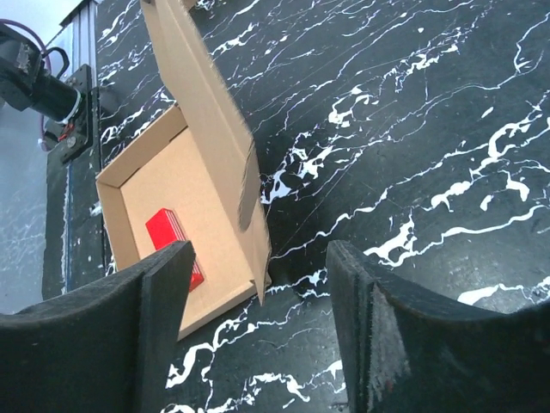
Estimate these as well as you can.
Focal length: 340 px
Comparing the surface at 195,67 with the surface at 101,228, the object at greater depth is the surface at 101,228.
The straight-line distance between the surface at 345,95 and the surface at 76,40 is 63.8 centimetres.
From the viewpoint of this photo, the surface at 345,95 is 30.9 centimetres away.
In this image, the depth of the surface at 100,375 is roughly 6.9 centimetres.
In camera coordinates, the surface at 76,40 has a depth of 67.6 centimetres.
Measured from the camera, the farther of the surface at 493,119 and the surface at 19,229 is the surface at 19,229.
